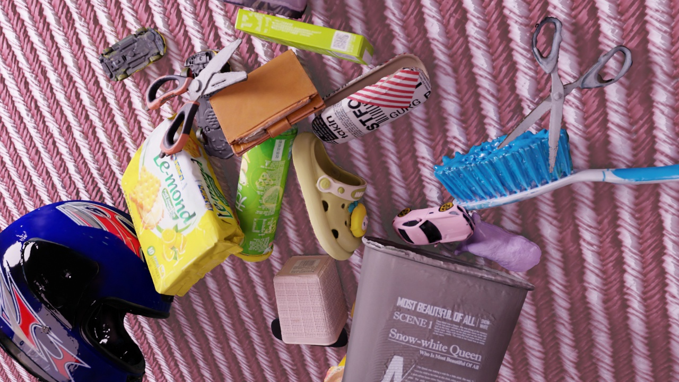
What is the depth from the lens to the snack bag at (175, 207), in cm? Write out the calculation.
Edges: (147, 137), (210, 271)
Physical size parallel to the image plane ≈ 22.1 cm
Size in the image = √((210 - 147)² + (271 - 137)²) = 148 px
Focal length ≈ 490 px
Depth = focal length · physical size / size in the image = 490 · 22.1 / 148 = 73.2 cm
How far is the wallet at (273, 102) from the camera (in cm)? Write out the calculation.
Edges: (221, 129), (309, 76)
Physical size parallel to the image plane ≈ 13.2 cm
Size in the image = √((309 - 221)² + (129 - 76)²) = 103 px
Depth = focal length · physical size / size in the image = 490 · 13.2 / 103 = 62.8 cm
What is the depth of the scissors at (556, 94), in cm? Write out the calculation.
Edges: (552, 16), (499, 148)
Physical size parallel to the image plane ≈ 16.1 cm
Size in the image = √((552 - 499)² + (148 - 16)²) = 142 px
Depth = focal length · physical size / size in the image = 490 · 16.1 / 142 = 55.6 cm
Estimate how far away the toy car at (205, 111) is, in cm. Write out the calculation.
Edges: (207, 49), (211, 156)
Physical size parallel to the image plane ≈ 15.3 cm
Size in the image = √((211 - 207)² + (156 - 49)²) = 107 px
Depth = focal length · physical size / size in the image = 490 · 15.3 / 107 = 70.1 cm
